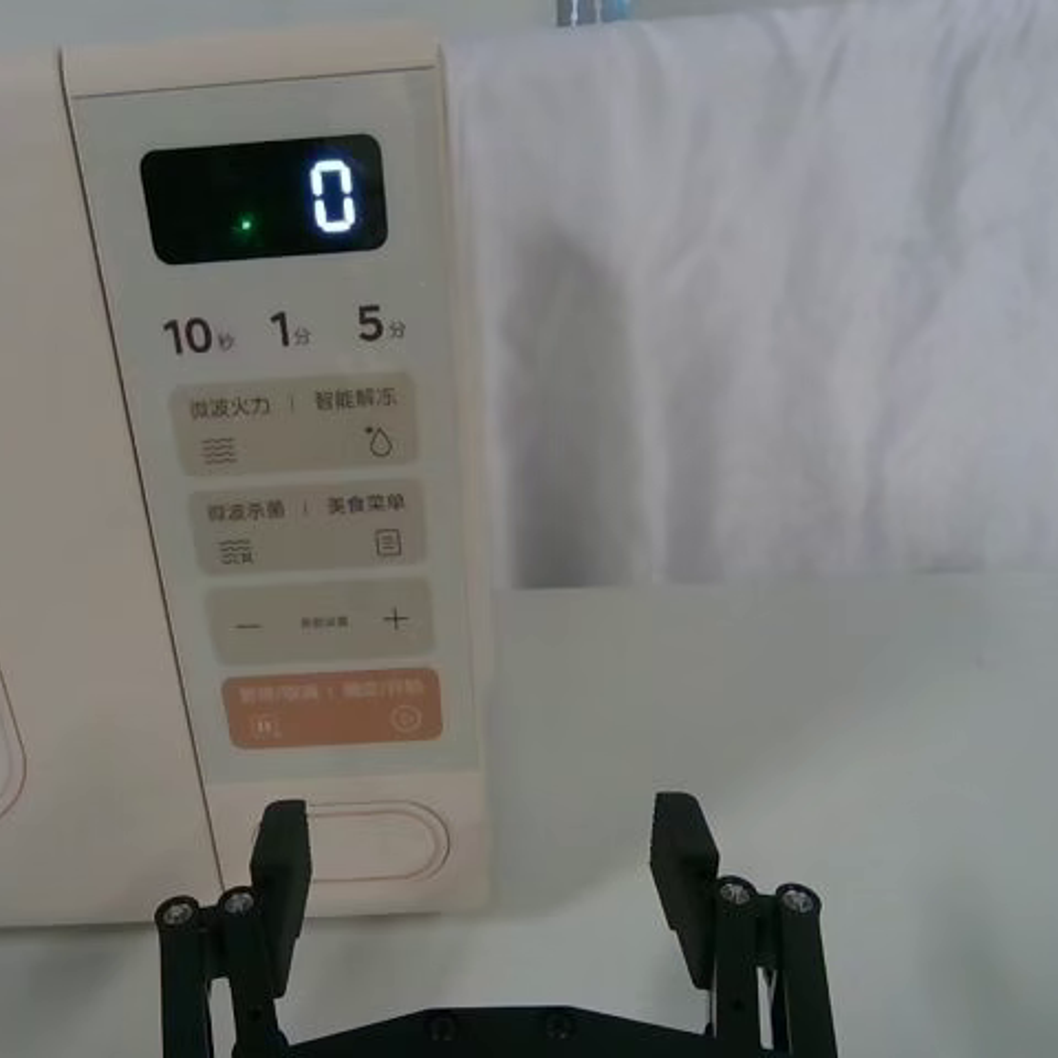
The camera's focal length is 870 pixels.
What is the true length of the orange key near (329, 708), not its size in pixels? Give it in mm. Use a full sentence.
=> The span of the orange key near (329, 708) along its longest direction is 58 millimetres.
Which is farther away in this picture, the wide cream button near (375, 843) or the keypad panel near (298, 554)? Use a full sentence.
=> In this photo, of the wide cream button near (375, 843) and the keypad panel near (298, 554), the more distant one is the wide cream button.
